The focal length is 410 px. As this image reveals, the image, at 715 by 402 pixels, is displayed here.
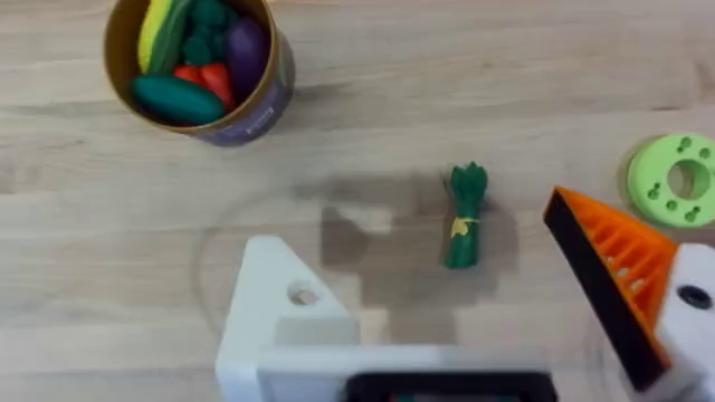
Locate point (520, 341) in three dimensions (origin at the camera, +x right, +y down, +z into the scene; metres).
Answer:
(0.158, 0.130, 0.387)

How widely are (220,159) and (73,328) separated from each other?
22.0 cm

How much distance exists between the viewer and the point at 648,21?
0.428m

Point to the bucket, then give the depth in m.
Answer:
[197, 67], 0.355 m

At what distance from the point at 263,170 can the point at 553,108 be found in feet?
0.998

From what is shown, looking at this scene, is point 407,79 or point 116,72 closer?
point 116,72

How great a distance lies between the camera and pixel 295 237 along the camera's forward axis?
1.335ft

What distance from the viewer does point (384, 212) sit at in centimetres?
40.8

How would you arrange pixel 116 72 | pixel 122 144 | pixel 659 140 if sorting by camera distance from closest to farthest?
1. pixel 116 72
2. pixel 659 140
3. pixel 122 144

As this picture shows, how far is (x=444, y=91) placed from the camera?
16.71 inches

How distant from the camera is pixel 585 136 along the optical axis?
411mm

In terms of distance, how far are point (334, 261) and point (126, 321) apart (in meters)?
0.213

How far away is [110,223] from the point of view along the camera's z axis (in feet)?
1.361

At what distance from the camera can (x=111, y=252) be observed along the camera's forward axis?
0.411 metres

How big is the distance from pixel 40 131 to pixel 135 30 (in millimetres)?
175

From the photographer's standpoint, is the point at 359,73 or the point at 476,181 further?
the point at 359,73

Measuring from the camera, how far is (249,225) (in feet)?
1.345

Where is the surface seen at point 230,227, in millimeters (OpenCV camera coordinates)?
(-125, 22, 410)
